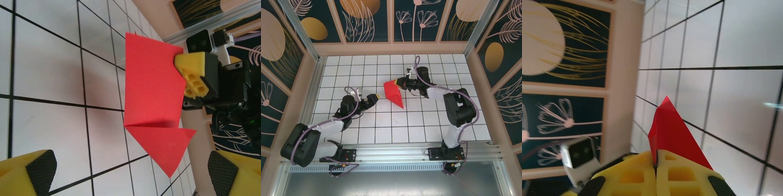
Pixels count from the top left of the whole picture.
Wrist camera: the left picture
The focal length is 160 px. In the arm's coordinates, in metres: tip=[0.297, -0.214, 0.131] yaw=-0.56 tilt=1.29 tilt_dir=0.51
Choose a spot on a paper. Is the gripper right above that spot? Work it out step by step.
Paper: pixel (153, 87)
Going straight down, the gripper lands at: (18, 170)
Error right in the image: about 0.061 m
Error up in the image: about 0.089 m
Image right, in the arm's axes = (cos(yaw), sin(yaw)) = (cos(-0.56), sin(-0.56)) = (0.847, -0.531)
Image up, in the arm's axes = (-sin(yaw), cos(yaw)) = (0.531, 0.847)
Move = error right * image right + error up * image up = 0.061 * (0.847, -0.531) + 0.089 * (0.531, 0.847) = (0.099, 0.043) m
New position = tip + move = (0.297, -0.214) + (0.099, 0.043) = (0.396, -0.171) m
Length of the move = sqrt(0.099^2 + 0.043^2) = 0.108 m
Lined up (within 0.02 m)? 0.108 >= 0.02, so no
